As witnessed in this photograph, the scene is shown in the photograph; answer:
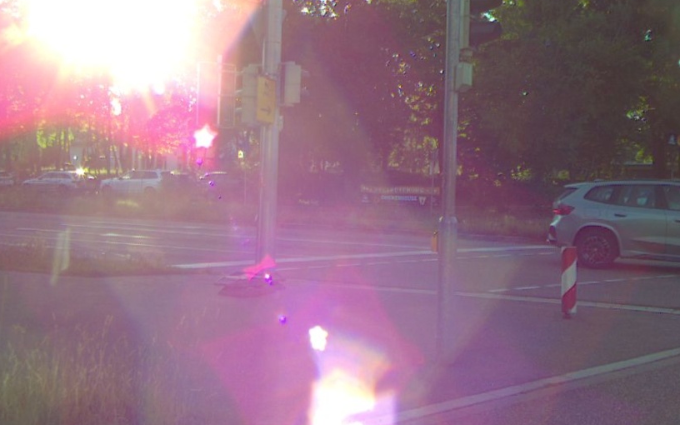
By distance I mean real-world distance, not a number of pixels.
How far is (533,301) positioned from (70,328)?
626cm

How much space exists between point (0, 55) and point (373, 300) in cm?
5848

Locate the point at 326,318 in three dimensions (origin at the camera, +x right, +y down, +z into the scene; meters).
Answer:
(-0.17, 1.09, 8.95)

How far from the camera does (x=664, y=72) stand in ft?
147

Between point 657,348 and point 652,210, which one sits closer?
point 657,348

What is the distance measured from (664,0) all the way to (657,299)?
37439mm

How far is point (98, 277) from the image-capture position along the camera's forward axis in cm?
1192

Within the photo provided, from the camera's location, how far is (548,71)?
142 feet

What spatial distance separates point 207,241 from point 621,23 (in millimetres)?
31642

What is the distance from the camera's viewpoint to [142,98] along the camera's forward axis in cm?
6060

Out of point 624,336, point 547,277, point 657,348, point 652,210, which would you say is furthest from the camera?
point 652,210

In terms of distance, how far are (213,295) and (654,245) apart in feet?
29.3

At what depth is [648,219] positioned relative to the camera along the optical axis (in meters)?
15.7

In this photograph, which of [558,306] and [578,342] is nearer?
[578,342]

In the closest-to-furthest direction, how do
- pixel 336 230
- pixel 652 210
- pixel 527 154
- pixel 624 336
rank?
1. pixel 624 336
2. pixel 652 210
3. pixel 336 230
4. pixel 527 154

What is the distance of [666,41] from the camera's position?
147ft

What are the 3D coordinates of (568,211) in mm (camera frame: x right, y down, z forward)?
(4203, -24, 16269)

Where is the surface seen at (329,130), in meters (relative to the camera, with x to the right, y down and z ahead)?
(-0.58, -3.83, 40.51)

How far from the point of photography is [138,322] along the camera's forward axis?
26.8 ft

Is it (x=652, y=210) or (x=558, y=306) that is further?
(x=652, y=210)

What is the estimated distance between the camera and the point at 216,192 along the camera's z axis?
4615 cm

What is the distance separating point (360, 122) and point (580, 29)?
1138 centimetres

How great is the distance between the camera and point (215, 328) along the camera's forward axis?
8.00 m
